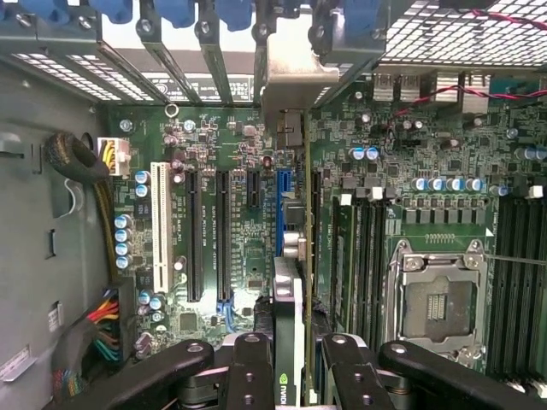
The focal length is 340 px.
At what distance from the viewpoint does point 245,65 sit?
0.15 meters

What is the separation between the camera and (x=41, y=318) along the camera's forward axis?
162 millimetres

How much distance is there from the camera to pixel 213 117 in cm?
22.6

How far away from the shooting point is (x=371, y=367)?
0.290ft

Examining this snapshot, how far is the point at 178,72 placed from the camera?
0.15 meters

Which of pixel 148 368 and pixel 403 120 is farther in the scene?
pixel 403 120

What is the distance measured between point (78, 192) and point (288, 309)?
13.4 cm

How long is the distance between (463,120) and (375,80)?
2.97 inches

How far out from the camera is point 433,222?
237 mm

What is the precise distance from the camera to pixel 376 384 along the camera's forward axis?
8.0 centimetres

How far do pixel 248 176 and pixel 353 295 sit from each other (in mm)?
113

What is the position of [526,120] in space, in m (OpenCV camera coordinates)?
(0.183, -0.064, 0.240)

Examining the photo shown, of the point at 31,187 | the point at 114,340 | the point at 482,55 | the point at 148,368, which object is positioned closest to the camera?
the point at 148,368

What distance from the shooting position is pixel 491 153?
241 millimetres

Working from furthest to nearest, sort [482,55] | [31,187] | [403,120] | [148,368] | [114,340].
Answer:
1. [403,120]
2. [114,340]
3. [482,55]
4. [31,187]
5. [148,368]

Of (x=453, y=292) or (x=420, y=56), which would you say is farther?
(x=453, y=292)

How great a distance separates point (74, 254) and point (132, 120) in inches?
3.68

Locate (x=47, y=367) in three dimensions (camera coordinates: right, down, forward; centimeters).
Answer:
(-11.2, 7.9, 16.5)

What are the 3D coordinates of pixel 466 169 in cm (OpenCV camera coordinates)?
(13.9, -2.8, 24.0)

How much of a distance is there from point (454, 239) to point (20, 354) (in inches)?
10.48

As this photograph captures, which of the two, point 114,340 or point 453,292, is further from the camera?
point 453,292

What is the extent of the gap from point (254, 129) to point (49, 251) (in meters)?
0.14

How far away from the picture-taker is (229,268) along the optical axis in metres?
0.24
